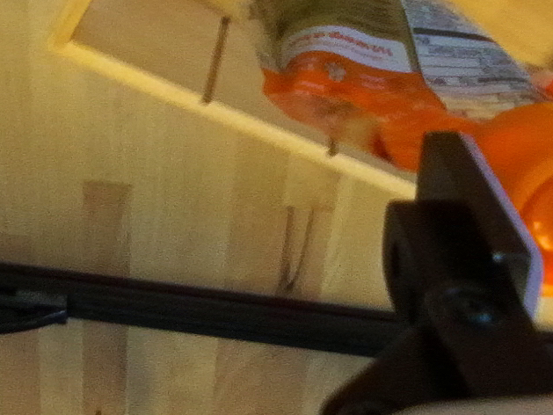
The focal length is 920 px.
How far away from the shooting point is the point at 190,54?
0.395m

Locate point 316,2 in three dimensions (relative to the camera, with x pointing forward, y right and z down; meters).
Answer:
(0.228, 0.010, -0.051)

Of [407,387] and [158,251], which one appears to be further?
[158,251]

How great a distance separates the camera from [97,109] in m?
0.491

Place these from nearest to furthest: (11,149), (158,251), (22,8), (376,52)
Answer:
(376,52) < (22,8) < (11,149) < (158,251)

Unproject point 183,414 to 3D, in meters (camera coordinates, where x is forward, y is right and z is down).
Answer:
(0.619, -0.063, 0.136)

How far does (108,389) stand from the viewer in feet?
2.001

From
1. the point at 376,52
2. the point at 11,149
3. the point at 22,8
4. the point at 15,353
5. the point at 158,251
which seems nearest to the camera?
the point at 376,52

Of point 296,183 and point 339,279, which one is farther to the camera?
point 339,279

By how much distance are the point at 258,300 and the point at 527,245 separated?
43.3 cm

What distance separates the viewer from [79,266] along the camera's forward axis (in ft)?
1.816

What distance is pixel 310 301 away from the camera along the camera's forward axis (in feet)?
1.828

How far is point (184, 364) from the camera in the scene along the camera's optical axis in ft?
1.947

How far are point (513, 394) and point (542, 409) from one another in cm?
2.0

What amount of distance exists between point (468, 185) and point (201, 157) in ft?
1.226

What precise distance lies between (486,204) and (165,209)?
0.403 metres

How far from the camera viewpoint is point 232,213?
52.5 cm

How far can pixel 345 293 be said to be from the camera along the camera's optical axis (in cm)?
55.3

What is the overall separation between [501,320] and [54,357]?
51.7 centimetres

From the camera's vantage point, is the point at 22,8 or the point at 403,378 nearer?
the point at 403,378

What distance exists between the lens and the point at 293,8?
0.231 meters

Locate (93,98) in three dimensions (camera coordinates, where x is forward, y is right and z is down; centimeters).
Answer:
(48.7, -9.9, -5.9)

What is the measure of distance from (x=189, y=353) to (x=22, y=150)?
170mm
